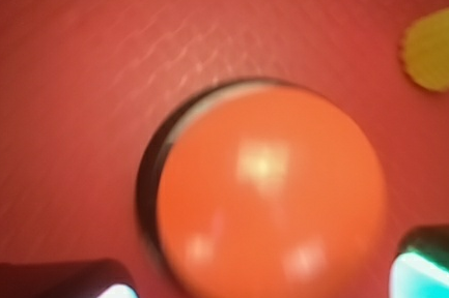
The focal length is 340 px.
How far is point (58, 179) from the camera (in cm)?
11.3
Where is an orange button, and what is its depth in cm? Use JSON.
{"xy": [272, 200], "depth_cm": 10.0}
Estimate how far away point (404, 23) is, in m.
0.150
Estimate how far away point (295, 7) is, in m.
0.138
